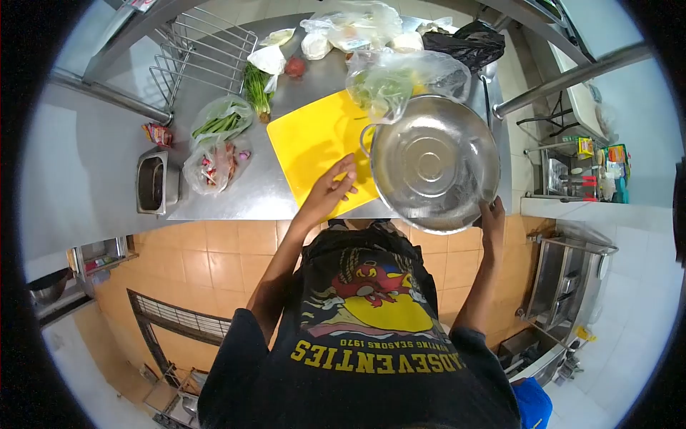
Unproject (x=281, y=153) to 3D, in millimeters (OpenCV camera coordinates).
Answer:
(-186, -152, 517)

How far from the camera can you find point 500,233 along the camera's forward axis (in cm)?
39.0

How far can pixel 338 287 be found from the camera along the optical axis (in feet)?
1.144

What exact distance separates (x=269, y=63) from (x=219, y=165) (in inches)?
11.74

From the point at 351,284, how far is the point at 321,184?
185mm

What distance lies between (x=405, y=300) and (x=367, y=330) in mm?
101

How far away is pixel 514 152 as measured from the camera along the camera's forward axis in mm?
1475

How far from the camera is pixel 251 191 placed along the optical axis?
0.538 meters

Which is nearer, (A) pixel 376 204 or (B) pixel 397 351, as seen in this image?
(B) pixel 397 351

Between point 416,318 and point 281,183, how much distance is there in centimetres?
45.2

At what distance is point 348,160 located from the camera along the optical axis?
0.427 meters

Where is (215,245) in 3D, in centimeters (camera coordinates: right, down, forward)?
(-103.0, 23.6, 136.2)

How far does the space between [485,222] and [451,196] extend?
12.7 centimetres

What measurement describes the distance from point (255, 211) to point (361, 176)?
11.64 inches

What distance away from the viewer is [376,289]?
1.127 ft

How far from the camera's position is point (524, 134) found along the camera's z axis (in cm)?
146.3

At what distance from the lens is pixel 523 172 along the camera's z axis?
1.495 meters

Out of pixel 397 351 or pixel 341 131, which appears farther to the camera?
pixel 341 131

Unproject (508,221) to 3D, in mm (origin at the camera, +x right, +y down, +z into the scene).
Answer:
(1273, 60, 1509)

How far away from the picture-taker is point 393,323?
0.264 meters
